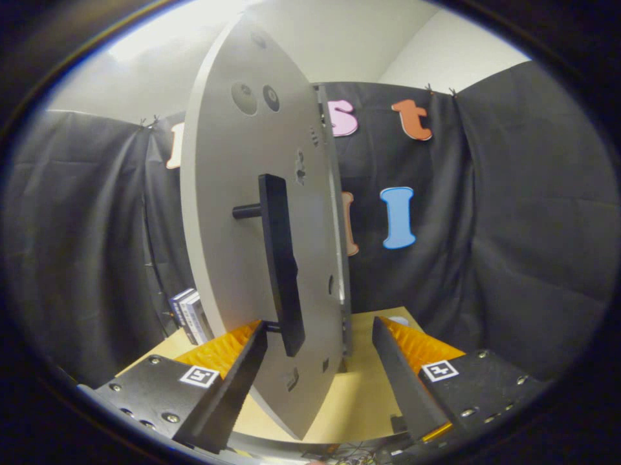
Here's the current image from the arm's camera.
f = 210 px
Can you estimate how far the boxes at pixel (189, 315) is from pixel (464, 331)? A rough figure will do.
147 cm
Check which of the bench at pixel (363, 387) and the boxes at pixel (189, 315) is farther from the camera.
the boxes
Please determine whether pixel (464, 331) is closer to the camera than pixel (344, 244).
no
What's the depth of pixel (475, 133) in this frame? A rough figure will do.
73 cm
Give me the range from the camera to pixel (473, 146). A rough figure will do.
77 cm
